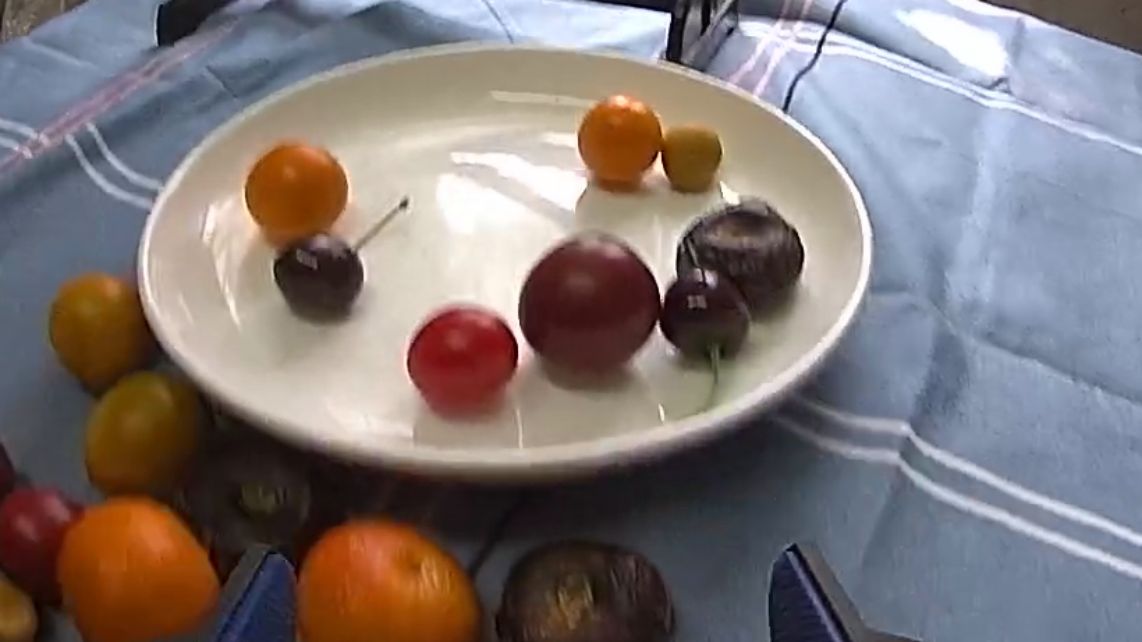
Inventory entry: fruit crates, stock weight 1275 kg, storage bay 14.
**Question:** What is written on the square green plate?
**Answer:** The plate is white and oval, and no writing can be seen on it.

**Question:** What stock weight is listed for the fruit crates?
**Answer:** 1275 kg

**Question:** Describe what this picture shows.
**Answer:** A white plate with various round fruits sits on a blue cloth with striped lines, with more fruit beside it and two gripper tips at the bottom edge.

**Question:** Which is the closer of the two, the little yellow fruit at pixel (691,158) or the red tomato at pixel (461,357)?
**Answer:** It looks like the red tomato is nearer.

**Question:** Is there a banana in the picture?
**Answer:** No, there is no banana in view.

**Question:** In the real world, how wide is the red tomato at pixel (461,357)?
**Answer:** Approximately 1.2 in.

**Question:** Width of the dark red plum at pixel (589,304) please.
**Answer:** Something like 1.6 in.

**Question:** From where this photo was taken, how far away is the dark red plum at pixel (589,304)?
**Answer:** Depth: 9.5 in.

